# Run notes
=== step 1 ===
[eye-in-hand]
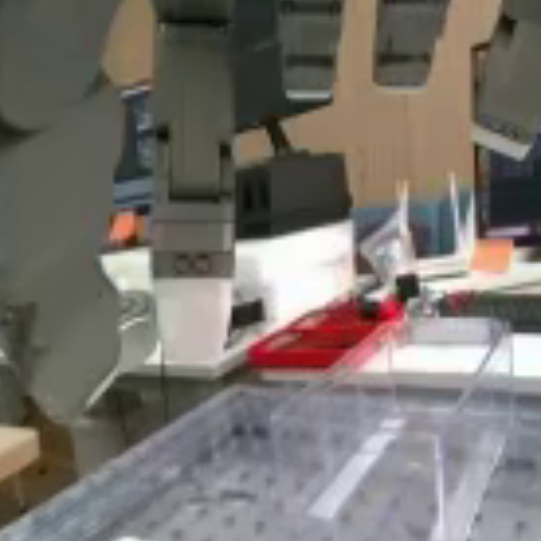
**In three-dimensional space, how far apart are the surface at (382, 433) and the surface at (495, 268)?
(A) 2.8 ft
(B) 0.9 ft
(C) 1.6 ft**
(A) 2.8 ft

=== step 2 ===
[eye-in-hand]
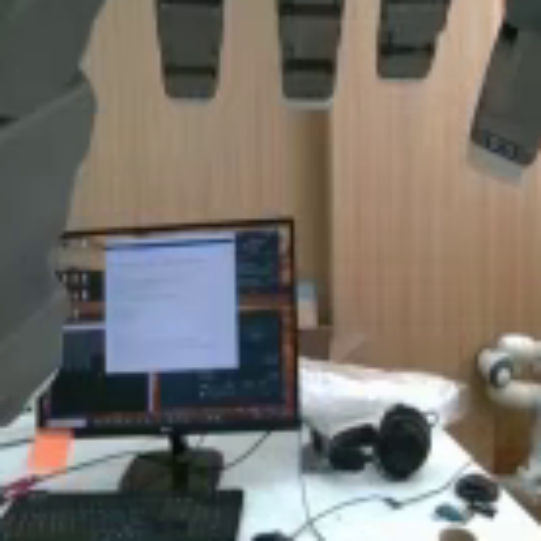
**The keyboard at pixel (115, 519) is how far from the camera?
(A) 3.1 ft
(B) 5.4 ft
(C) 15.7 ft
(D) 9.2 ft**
(A) 3.1 ft

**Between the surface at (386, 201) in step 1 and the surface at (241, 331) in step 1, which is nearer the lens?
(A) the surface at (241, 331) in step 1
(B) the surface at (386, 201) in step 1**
(A) the surface at (241, 331) in step 1

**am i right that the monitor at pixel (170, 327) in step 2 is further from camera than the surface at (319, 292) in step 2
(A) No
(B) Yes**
(A) No

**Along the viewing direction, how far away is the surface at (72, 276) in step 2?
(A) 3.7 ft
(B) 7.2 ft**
(A) 3.7 ft

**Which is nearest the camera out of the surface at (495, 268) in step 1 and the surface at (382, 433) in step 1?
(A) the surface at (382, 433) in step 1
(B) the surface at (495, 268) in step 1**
(A) the surface at (382, 433) in step 1

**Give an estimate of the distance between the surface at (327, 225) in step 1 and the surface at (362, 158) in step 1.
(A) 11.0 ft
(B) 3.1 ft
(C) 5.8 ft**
(C) 5.8 ft

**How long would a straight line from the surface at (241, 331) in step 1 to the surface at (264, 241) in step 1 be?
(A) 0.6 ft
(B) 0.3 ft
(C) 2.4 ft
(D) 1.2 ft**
(A) 0.6 ft

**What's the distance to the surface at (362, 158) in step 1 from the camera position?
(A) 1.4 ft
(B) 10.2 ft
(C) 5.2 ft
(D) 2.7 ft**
(B) 10.2 ft

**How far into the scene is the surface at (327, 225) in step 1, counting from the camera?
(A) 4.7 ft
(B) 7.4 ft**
(A) 4.7 ft

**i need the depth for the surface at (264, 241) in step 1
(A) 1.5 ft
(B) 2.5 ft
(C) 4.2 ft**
(C) 4.2 ft

